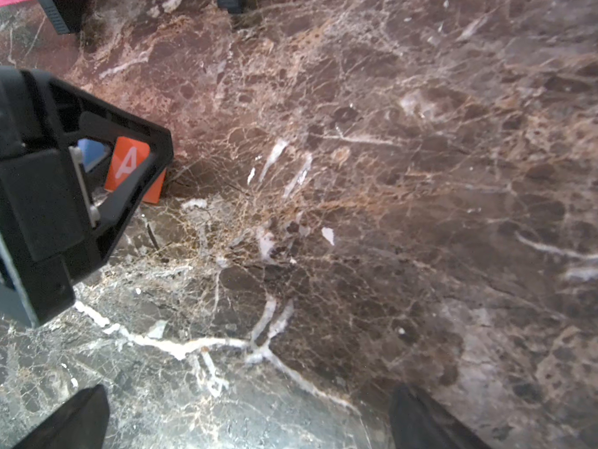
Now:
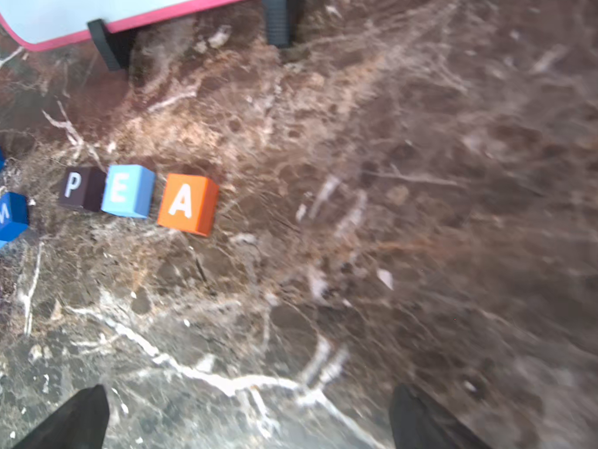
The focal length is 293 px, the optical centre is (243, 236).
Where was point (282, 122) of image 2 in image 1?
[234, 87]
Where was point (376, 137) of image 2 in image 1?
[322, 101]
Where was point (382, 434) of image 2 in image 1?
[323, 383]
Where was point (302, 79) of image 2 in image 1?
[254, 44]
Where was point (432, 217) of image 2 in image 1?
[371, 176]
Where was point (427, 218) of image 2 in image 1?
[367, 176]
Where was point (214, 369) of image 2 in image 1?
[165, 335]
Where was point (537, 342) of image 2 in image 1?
[459, 286]
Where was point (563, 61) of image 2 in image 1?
[485, 28]
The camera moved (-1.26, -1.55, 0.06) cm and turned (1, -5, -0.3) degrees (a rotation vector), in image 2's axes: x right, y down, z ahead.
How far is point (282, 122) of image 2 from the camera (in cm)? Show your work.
Same point in image 1: (234, 87)
Lens distortion: small, but non-square pixels can throw off triangulation
Estimated depth ≈ 16.8 cm
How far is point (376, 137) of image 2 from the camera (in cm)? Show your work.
Same point in image 1: (322, 101)
Lens distortion: small, but non-square pixels can throw off triangulation
Estimated depth ≈ 14.5 cm
